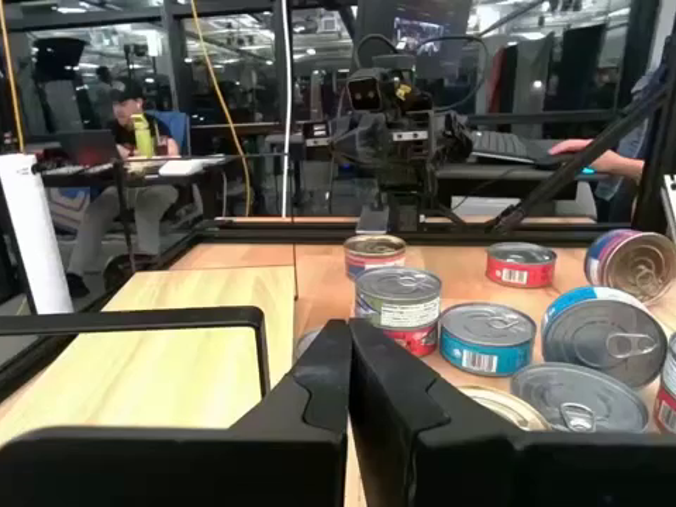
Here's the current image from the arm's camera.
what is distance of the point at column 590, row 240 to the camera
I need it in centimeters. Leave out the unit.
74
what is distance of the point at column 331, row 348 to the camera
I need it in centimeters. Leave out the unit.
9
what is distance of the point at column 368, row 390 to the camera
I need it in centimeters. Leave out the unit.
8
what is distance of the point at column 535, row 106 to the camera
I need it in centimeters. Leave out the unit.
290
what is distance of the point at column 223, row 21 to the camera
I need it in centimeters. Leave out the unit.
297
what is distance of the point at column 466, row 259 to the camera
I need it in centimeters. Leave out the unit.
68
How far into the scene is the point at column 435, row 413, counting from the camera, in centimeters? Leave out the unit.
6
